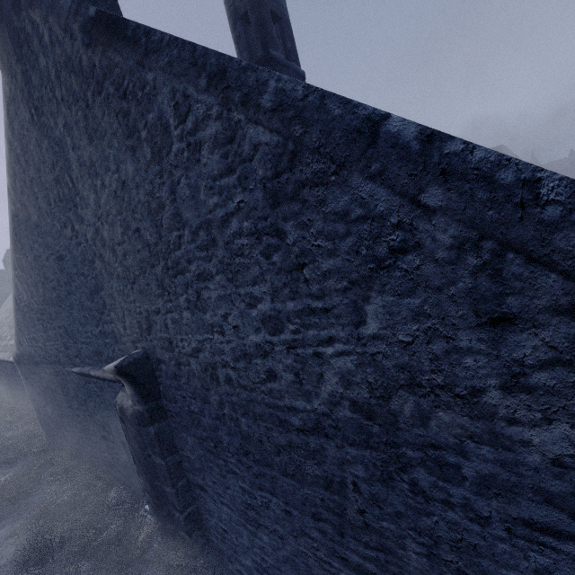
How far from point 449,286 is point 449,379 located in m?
0.50

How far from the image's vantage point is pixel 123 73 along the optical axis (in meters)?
2.72

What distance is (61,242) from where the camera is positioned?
5094 mm

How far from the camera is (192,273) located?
2779 millimetres

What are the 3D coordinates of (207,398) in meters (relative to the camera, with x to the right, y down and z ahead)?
(-0.89, 1.25, 3.23)

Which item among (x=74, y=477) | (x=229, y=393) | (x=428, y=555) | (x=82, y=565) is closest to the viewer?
(x=428, y=555)

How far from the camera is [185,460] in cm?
410

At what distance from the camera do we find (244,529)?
3.43m

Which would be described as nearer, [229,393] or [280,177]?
[280,177]

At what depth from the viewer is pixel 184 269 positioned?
2.86m

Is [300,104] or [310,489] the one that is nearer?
[300,104]

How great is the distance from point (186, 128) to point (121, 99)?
44.4 inches

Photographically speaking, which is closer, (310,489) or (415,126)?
(415,126)

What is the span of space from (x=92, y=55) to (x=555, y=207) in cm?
419

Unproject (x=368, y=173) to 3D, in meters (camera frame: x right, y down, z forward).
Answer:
(0.42, -0.59, 1.50)

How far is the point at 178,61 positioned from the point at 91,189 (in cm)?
245

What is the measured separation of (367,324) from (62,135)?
16.3 feet

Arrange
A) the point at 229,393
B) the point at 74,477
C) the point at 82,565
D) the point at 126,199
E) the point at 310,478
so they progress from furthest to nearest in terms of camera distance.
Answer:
the point at 74,477 → the point at 82,565 → the point at 126,199 → the point at 229,393 → the point at 310,478

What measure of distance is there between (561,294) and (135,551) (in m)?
6.36

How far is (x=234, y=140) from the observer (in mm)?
2027

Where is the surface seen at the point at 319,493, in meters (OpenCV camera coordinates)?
(0.27, 1.71, 2.39)

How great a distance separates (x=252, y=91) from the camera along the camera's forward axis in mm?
1883

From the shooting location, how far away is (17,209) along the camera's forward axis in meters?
5.89
